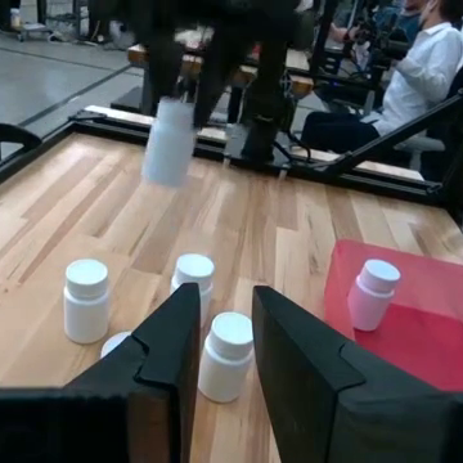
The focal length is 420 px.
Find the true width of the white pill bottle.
1.5 inches
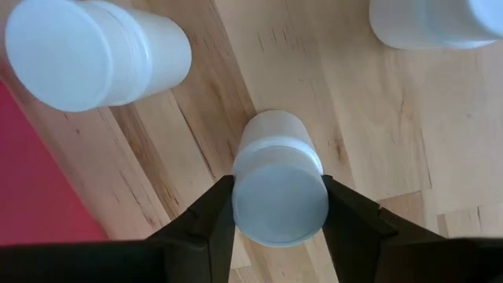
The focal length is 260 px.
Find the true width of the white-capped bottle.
1.2 inches
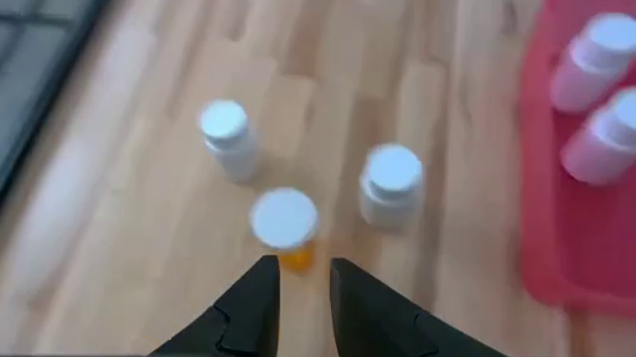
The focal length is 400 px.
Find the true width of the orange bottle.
1.7 inches
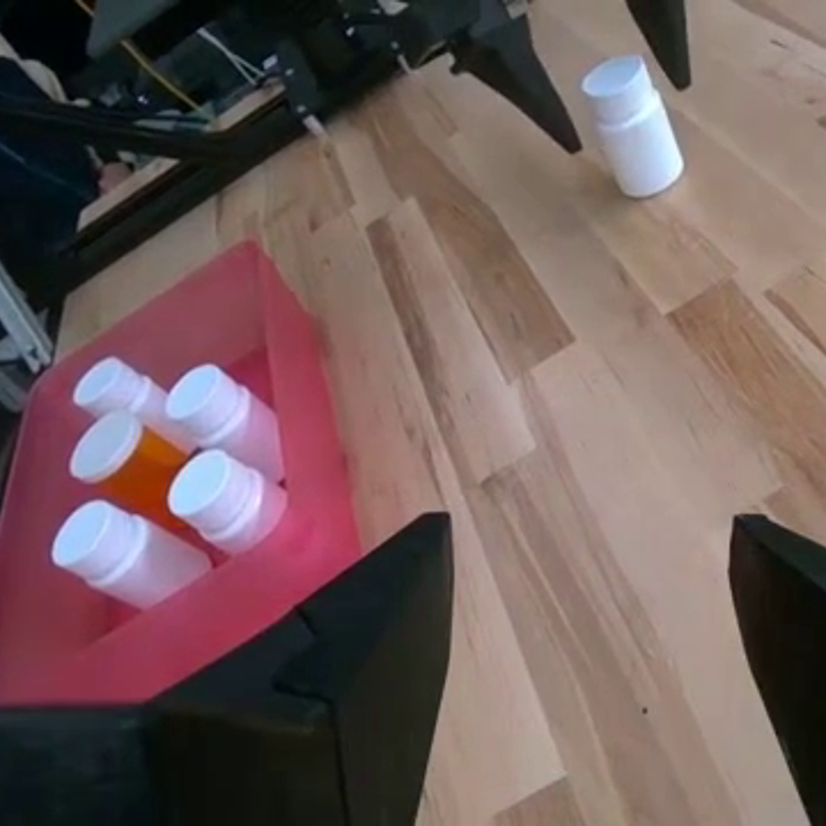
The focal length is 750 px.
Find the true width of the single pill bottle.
1.6 inches
